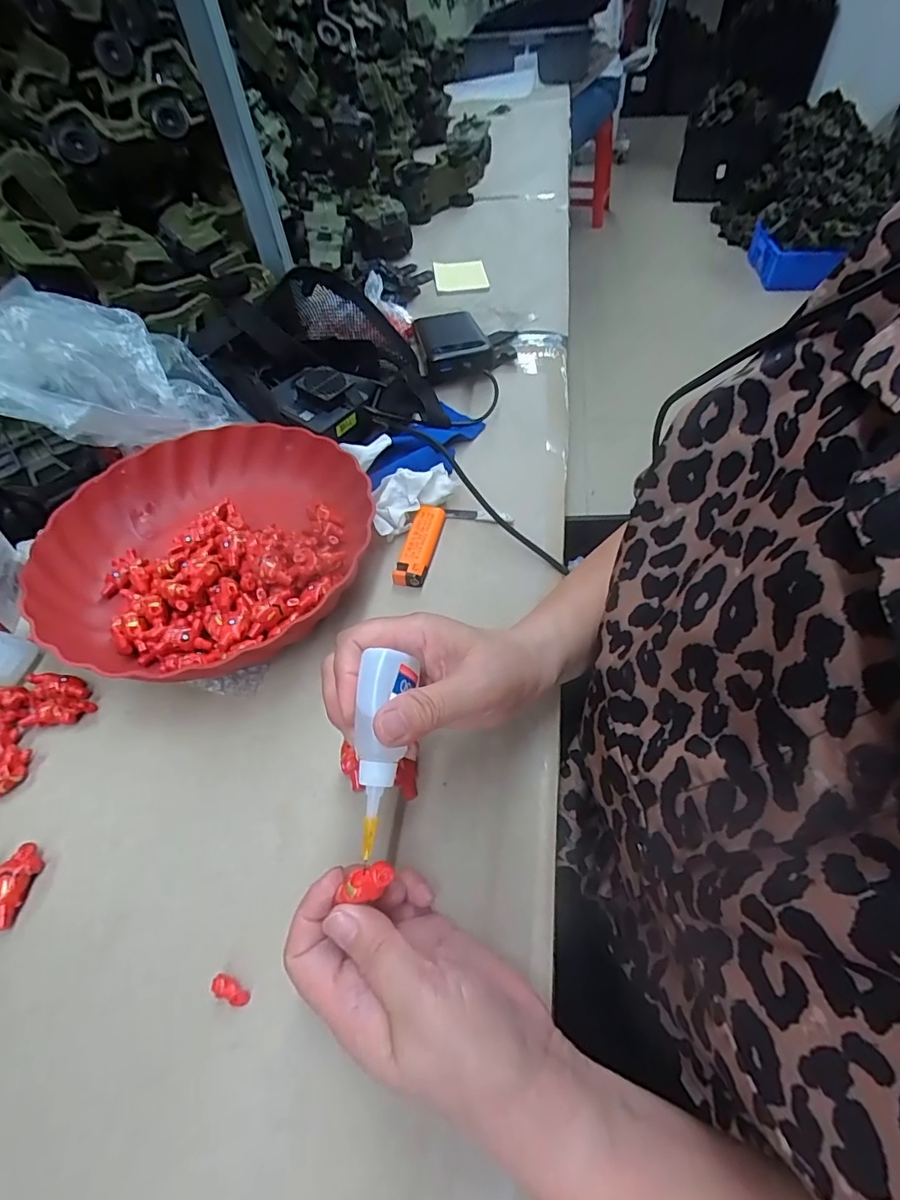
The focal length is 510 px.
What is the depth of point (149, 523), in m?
0.38
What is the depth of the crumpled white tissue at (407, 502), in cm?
43.0
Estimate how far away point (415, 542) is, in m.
0.41
